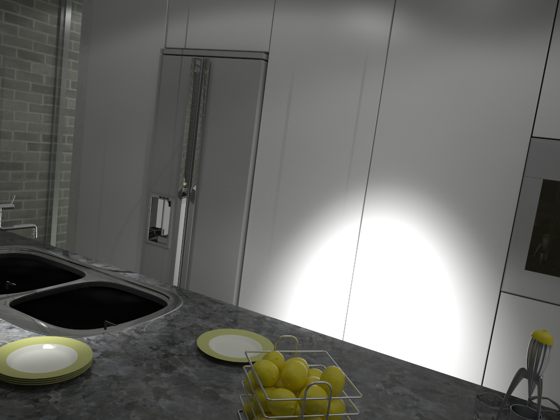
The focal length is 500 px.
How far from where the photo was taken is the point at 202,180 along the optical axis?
2977mm

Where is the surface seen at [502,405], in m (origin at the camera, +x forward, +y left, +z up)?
(1.05, -0.47, -0.41)

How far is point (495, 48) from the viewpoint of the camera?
221cm

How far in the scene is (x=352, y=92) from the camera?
2.53 m

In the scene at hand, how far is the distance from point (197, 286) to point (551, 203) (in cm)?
196

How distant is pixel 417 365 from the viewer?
1444 mm

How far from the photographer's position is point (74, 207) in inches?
141

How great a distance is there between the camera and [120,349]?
1.30 meters

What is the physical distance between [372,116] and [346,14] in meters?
0.54

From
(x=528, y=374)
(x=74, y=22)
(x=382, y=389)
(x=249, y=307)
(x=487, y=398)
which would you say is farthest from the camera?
(x=74, y=22)

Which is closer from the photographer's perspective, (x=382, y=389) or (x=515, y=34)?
(x=382, y=389)

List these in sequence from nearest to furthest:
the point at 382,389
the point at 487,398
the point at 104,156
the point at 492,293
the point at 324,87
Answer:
1. the point at 487,398
2. the point at 382,389
3. the point at 492,293
4. the point at 324,87
5. the point at 104,156

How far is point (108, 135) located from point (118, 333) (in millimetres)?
2272

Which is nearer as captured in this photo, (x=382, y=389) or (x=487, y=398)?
(x=487, y=398)

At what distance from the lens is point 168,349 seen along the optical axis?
1.34 m

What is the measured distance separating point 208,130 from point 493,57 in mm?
1560

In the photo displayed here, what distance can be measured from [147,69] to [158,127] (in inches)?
15.7

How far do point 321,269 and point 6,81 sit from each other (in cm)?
324

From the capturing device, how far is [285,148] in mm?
2737

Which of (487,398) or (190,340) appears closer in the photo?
(487,398)

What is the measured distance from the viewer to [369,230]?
2.54 metres

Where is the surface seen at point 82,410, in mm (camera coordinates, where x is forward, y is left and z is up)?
(1018, 402, -408)

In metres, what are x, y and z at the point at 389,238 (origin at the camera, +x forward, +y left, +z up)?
(2.49, -0.55, -0.14)
